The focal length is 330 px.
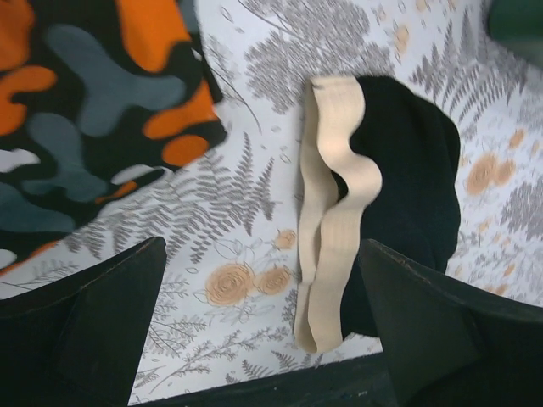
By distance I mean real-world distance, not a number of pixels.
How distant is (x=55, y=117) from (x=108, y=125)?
0.02m

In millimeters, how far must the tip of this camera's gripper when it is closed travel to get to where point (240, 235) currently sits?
101

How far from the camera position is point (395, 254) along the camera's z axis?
0.391 feet

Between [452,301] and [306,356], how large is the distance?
0.30 m

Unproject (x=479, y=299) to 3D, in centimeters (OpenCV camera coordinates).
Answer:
(5.2, 2.3, 8.0)

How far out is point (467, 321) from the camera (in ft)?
0.23

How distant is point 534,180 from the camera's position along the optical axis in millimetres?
405

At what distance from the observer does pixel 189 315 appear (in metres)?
0.26

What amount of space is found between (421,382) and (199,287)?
18.6 centimetres

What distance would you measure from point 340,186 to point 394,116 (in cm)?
6.6

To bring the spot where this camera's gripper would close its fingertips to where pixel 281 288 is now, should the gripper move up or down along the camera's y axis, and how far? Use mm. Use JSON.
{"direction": "down", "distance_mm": 54}

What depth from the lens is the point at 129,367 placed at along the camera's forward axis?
112 mm

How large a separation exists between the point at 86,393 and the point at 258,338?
23.2 cm

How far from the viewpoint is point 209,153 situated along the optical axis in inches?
8.41

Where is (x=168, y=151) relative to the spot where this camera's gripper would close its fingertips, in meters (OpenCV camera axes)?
(-0.047, -0.046, 0.017)

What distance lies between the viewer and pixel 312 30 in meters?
0.21

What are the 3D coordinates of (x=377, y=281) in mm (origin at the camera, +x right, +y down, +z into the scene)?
(43, 29, 128)

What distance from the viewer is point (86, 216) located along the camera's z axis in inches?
6.64

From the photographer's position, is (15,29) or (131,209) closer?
(15,29)

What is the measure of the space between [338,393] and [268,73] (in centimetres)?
38.3

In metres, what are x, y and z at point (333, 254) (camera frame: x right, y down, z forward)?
(0.058, 0.040, 0.279)

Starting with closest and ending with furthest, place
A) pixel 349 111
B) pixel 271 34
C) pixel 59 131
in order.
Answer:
pixel 59 131
pixel 271 34
pixel 349 111

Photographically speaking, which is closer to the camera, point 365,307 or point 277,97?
point 277,97

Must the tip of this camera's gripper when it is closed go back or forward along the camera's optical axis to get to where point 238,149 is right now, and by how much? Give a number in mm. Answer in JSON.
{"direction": "forward", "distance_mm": 72}

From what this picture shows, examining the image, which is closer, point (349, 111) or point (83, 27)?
point (83, 27)

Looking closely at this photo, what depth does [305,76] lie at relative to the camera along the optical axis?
22.1 centimetres

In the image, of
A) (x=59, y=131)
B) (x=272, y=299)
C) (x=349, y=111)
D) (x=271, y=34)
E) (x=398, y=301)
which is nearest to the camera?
(x=398, y=301)
